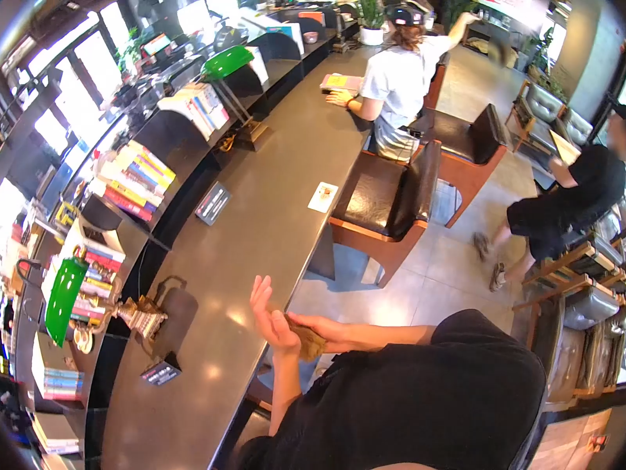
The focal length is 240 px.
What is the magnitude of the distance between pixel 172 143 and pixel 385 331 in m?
0.971

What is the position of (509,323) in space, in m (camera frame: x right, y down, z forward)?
(1.524, 0.685, 1.306)

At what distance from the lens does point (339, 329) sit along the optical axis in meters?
0.436

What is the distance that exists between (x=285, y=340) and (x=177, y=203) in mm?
866

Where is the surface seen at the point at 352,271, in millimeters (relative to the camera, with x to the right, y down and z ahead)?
(263, 242, 1587)

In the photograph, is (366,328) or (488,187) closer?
(366,328)

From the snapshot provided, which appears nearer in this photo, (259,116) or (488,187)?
(259,116)

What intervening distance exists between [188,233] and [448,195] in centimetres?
186.1

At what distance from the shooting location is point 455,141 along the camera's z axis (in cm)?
118.8

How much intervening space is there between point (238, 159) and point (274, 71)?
24.00 inches

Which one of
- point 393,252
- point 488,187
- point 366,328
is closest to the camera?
point 366,328

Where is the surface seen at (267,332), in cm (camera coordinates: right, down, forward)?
(-7.6, 16.2, 37.4)

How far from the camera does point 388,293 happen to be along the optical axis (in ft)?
5.050

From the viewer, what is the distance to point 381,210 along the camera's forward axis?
3.287ft

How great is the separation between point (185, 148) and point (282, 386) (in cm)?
88.7

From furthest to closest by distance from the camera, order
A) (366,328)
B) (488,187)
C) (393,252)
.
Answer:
(488,187)
(393,252)
(366,328)

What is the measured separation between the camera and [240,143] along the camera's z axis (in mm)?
1031

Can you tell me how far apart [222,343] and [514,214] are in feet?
5.478

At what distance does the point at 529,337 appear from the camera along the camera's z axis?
0.965 meters

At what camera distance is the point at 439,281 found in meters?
1.629

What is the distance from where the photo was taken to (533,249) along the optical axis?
42.85 inches

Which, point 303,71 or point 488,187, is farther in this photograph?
point 488,187

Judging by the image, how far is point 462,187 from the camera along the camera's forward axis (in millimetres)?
1258
